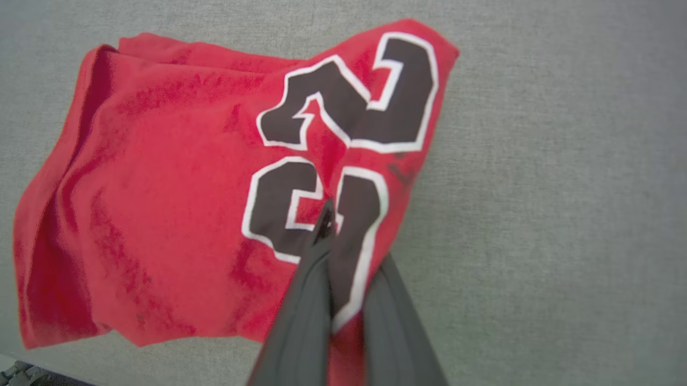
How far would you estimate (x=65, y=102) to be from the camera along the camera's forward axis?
0.180 metres

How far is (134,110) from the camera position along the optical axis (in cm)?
14.7

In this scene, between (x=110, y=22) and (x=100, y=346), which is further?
(x=110, y=22)

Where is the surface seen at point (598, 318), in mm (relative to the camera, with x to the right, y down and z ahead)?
(135, 69, 131)

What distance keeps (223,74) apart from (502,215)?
17.3 cm

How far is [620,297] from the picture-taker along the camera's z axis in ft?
0.427

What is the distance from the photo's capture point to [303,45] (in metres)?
0.167

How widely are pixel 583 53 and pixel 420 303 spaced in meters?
0.180

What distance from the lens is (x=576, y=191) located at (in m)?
0.140

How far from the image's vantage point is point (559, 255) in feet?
0.447

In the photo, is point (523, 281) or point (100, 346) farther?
point (100, 346)

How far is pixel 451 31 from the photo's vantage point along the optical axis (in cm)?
16.2

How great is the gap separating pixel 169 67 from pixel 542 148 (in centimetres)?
21.7

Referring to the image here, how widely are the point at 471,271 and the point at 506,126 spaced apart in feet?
0.277

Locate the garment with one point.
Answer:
(177, 187)

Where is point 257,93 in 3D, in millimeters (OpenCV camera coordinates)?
(-45, -51, 140)

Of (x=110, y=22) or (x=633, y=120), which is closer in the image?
(x=633, y=120)

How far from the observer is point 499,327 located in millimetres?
136
